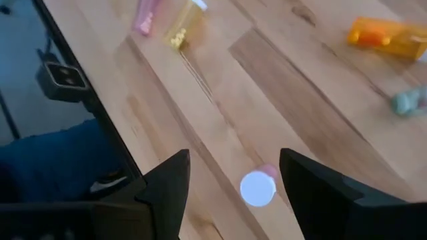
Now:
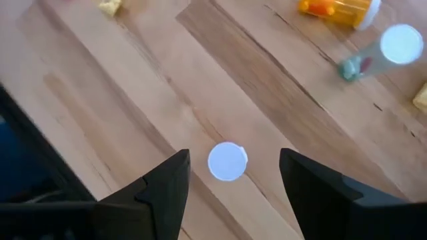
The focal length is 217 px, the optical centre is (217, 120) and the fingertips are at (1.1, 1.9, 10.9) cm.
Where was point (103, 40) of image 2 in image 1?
[169, 70]
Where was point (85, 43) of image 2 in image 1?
[157, 72]
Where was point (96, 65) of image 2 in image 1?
[163, 90]
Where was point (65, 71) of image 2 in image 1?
[141, 93]
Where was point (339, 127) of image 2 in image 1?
[387, 164]
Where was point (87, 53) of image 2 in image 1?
[157, 80]
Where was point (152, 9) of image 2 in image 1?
[209, 42]
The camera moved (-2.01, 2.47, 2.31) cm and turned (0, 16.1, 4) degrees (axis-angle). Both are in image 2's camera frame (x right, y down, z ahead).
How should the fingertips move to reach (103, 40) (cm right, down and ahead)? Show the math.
Match in image 1: (169, 70)
Lens distortion: small
With the camera's turn undone = (169, 70) rotated by (0, -16.1, -4) degrees = (95, 70)
Shift in y = 70 - 40 = 30 px
Pixels from centre = 70 - 120 = -50 px
Depth = (focal length · move down - pixels from centre · move ahead) / shift = (217 · 2.47 - (-50) · 2.31) / 30 = (535.99 - (-115.5)) / 30 = 651.49 / 30 = 21.7 cm
Right of the camera ≈ -11.6 cm
Down from the camera ≈ -8.1 cm
Offset = (right, down, depth) - fingertips = (-11.6, -8.1, 21.7) - (1.1, 1.9, 10.9) = (-12.7, -10.0, 10.8) cm
Is that point where the fingertips would close? no
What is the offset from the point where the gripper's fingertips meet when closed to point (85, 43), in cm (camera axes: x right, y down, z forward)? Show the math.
Match in image 1: (157, 72)
Lens distortion: small
With the camera's turn undone = (157, 72) rotated by (0, -16.1, -4) degrees = (80, 73)
Shift in y = 73 - 43 = 30 px
Pixels from centre = 73 - 120 = -47 px
Depth = (focal length · move down - pixels from centre · move ahead) / shift = (217 · 2.47 - (-47) · 2.31) / 30 = (535.99 - (-108.57)) / 30 = 644.56 / 30 = 21.5 cm
Right of the camera ≈ -13.2 cm
Down from the camera ≈ -7.8 cm
Offset = (right, down, depth) - fingertips = (-13.2, -7.8, 21.5) - (1.1, 1.9, 10.9) = (-14.3, -9.7, 10.6) cm
Is that point where the fingertips would close? no
